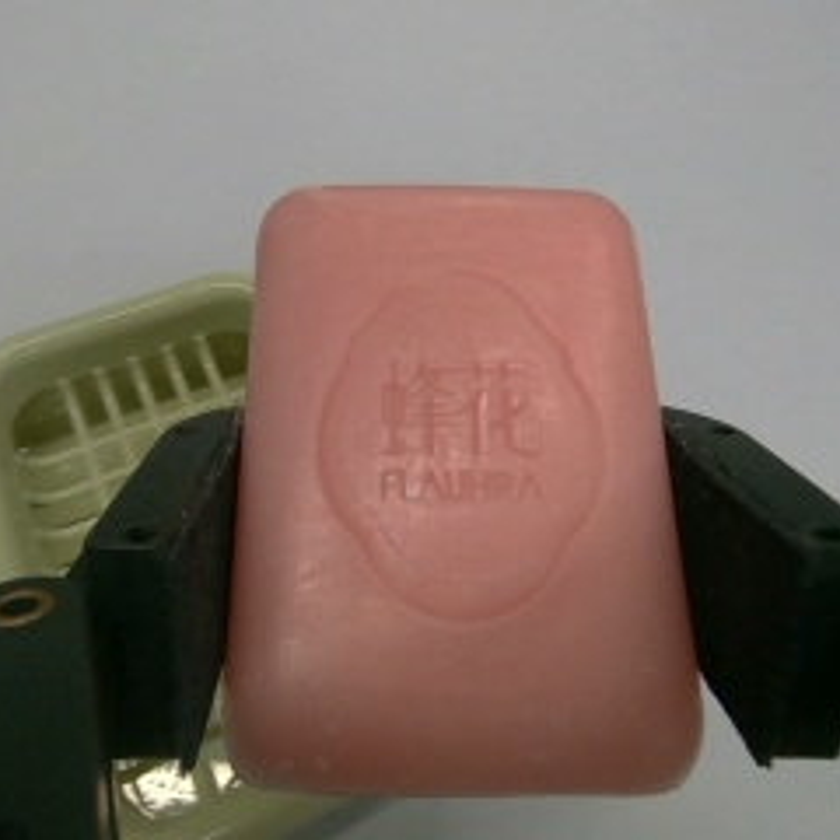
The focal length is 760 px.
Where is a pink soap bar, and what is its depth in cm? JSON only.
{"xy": [463, 645], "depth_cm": 7.6}
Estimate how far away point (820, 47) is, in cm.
30.8
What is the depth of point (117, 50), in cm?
27.8
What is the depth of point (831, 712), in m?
0.071
